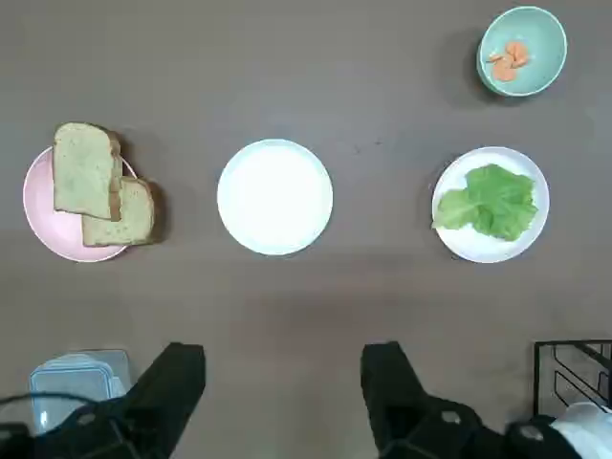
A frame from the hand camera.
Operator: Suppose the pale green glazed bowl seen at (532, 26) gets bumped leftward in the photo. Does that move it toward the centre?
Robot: yes
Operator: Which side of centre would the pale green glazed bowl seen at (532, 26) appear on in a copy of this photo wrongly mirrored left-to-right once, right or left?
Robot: left
